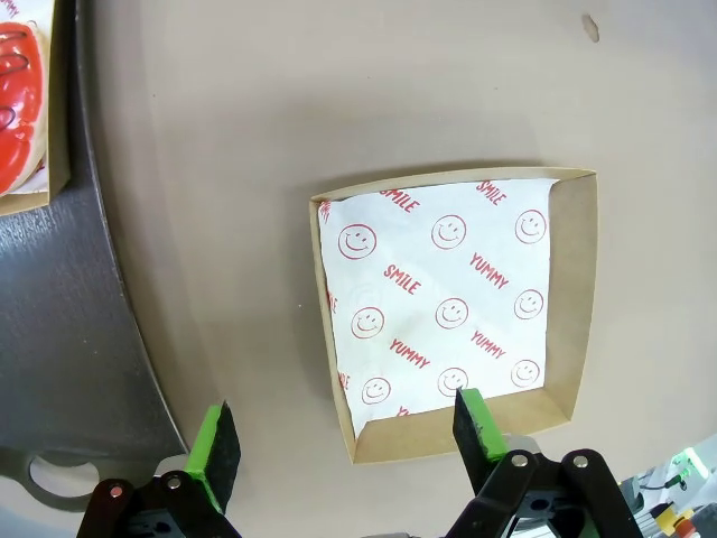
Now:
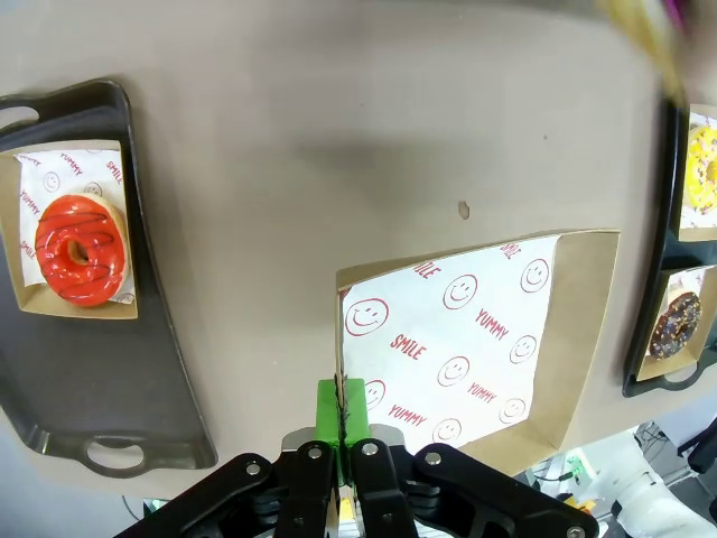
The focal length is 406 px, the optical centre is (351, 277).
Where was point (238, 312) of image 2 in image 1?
[230, 201]
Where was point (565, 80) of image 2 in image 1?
out of view
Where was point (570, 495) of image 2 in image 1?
[670, 505]
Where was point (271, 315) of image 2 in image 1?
[291, 204]
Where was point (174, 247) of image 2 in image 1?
[126, 93]
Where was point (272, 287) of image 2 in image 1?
[292, 147]
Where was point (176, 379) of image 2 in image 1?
[130, 343]
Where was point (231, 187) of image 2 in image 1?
out of view
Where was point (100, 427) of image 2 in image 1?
[40, 432]
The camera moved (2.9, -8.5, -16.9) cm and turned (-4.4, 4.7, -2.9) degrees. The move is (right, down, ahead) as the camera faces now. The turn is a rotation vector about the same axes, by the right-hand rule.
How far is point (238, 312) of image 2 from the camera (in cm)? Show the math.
Match in image 1: (230, 201)
Lens distortion: small
Without the rotation = (230, 201) rotated by (4.4, -4.7, 2.9) degrees = (195, 158)
Parallax in y = 158 − 312 = -154 px
Pixels from centre = 158 − 277 = -119 px
Depth = (focal length × move down − pixels from centre × move ahead) ÷ parallax = (406 × (-8.5) − (-119) × (-16.9)) ÷ (-154) = (-3451 − 2011.1) ÷ (-154) = -5462.1 ÷ (-154) = 35.5 cm
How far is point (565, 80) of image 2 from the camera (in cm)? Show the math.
Match in image 1: out of view, so can't triangulate
Estimated depth ≈ 29.4 cm
